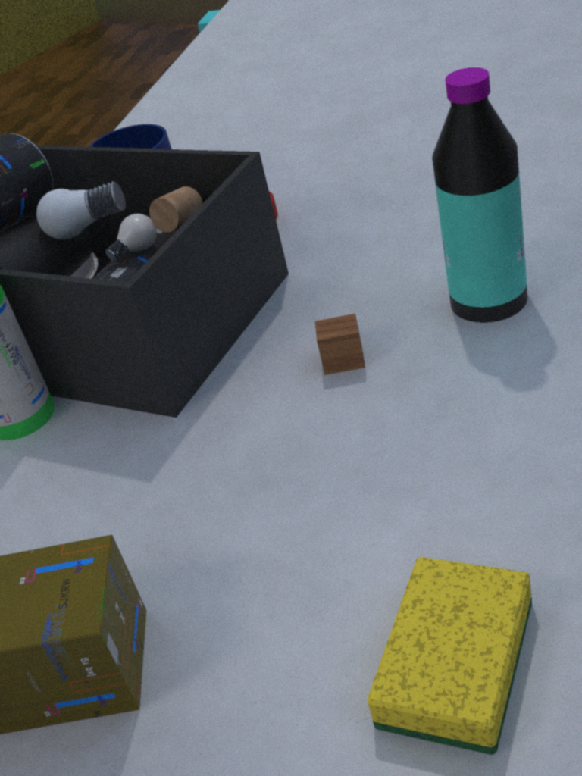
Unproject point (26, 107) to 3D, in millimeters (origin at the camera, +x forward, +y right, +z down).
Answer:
(3768, -994, -1054)

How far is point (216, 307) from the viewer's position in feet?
2.613

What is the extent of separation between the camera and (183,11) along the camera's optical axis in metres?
4.134

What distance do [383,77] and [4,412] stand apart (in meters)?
0.670

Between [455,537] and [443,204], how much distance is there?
0.840 ft

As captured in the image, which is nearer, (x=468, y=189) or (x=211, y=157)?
(x=468, y=189)

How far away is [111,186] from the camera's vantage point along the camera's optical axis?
32.79 inches

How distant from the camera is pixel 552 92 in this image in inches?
42.39

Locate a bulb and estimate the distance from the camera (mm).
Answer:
[132, 236], 828 mm

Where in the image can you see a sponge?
(452, 655)

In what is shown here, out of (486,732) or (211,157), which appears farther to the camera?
(211,157)

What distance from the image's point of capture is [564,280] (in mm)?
803

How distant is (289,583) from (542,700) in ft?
0.550

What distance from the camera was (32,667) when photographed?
0.535m

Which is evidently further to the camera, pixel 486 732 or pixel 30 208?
pixel 30 208

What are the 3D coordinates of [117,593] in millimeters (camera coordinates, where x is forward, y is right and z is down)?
(565, -98, 116)

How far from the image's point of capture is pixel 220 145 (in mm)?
1143

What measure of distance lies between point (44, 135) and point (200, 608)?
10.436 feet

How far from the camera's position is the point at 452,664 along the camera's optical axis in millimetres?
516
